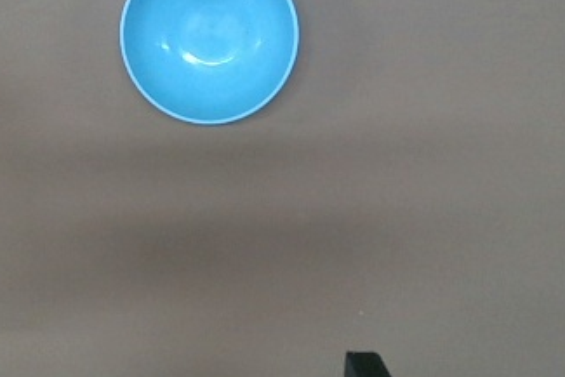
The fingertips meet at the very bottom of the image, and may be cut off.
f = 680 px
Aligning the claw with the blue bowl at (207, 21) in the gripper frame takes 23 millimetres right and 101 millimetres up.
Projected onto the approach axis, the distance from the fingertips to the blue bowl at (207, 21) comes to 390 millimetres.
